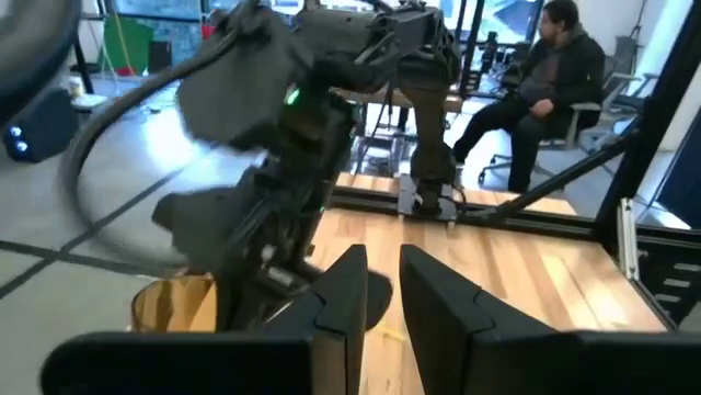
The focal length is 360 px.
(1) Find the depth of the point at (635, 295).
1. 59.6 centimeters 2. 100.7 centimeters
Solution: 1. 59.6 centimeters
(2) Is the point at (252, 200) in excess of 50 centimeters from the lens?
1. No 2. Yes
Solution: 1. No
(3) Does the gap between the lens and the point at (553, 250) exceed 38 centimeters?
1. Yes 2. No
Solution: 1. Yes
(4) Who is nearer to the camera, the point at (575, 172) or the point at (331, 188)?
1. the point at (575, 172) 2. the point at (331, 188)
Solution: 2. the point at (331, 188)
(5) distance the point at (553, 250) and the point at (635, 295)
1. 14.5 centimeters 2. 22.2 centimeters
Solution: 1. 14.5 centimeters
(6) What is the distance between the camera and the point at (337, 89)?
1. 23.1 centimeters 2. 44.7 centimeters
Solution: 1. 23.1 centimeters
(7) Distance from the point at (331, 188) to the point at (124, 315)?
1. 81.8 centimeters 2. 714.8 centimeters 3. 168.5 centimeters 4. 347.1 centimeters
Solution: 3. 168.5 centimeters
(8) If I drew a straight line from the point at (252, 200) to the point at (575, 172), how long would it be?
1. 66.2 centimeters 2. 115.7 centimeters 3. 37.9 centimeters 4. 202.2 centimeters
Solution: 1. 66.2 centimeters
